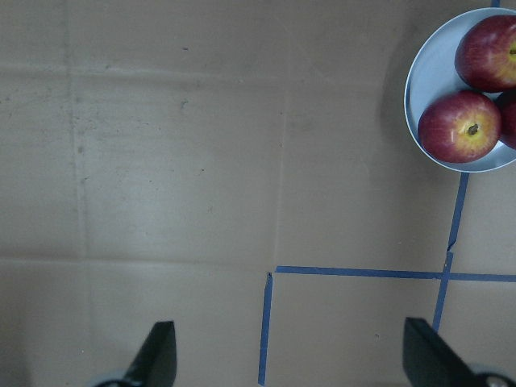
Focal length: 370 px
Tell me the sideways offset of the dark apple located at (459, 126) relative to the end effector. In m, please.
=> 0.192 meters to the right
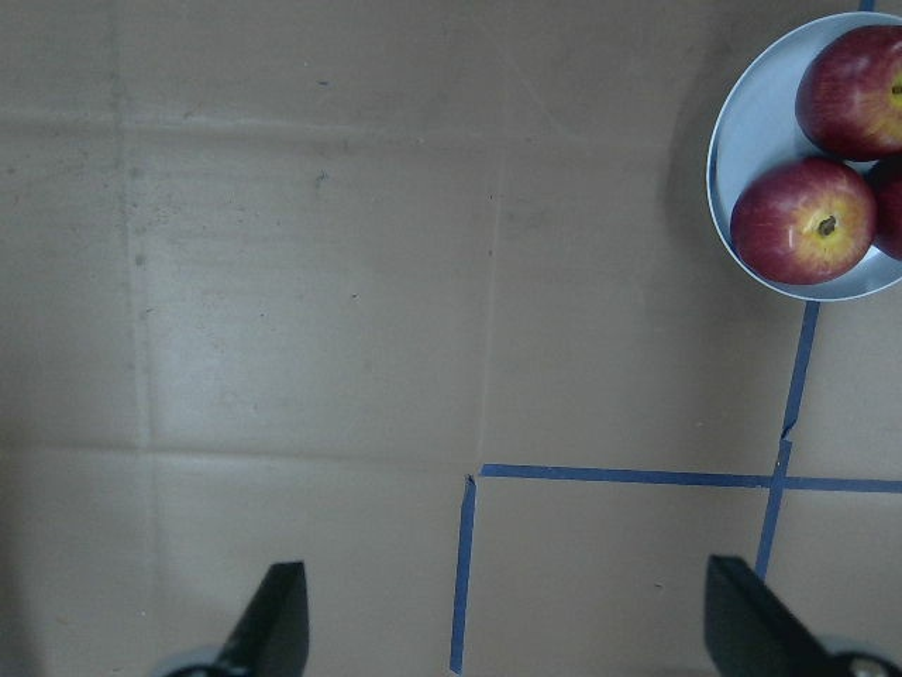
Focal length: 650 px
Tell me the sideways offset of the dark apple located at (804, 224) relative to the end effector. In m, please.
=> 0.192 meters to the right
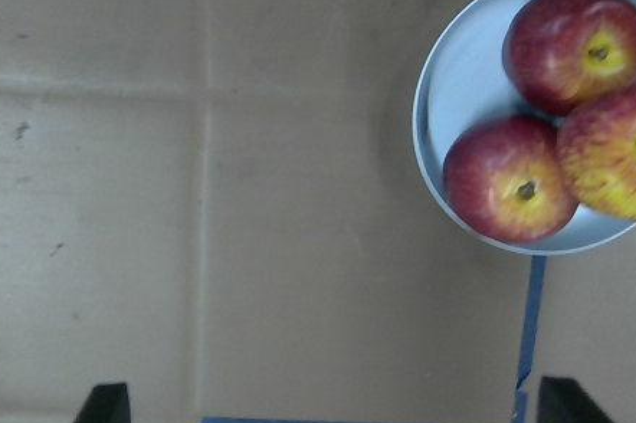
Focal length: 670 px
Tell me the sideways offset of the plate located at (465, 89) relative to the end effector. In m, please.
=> 0.104 meters to the right
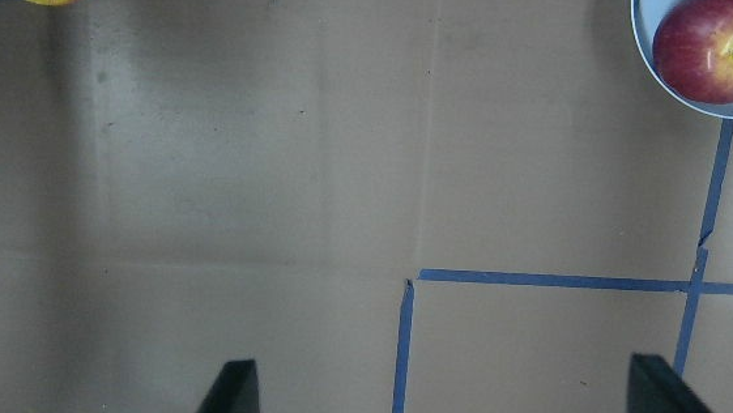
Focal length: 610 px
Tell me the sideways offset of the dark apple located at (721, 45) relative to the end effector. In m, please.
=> 0.192 meters to the right
